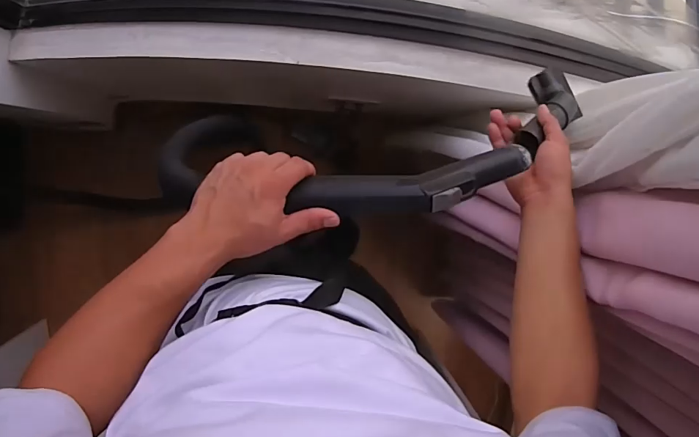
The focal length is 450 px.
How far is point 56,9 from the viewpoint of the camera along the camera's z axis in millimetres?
627

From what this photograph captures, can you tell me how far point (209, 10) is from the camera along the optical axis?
2.180ft

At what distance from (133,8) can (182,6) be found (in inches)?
3.57

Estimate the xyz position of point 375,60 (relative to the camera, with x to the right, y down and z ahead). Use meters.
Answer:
(0.040, -0.257, 0.705)

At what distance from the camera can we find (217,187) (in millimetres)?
404

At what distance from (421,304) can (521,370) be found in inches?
37.03

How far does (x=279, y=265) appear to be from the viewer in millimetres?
523

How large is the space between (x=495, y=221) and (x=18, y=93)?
3.182ft

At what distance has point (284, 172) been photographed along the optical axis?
0.419 metres

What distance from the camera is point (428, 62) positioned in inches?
27.82

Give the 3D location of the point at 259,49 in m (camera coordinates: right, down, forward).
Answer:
(-0.148, -0.270, 0.685)

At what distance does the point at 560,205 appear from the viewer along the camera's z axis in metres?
0.461

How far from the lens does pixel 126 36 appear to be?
646mm

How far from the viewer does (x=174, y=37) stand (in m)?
0.660

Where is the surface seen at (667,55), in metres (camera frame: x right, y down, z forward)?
(0.533, -0.281, 0.591)

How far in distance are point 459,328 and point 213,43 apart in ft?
3.269
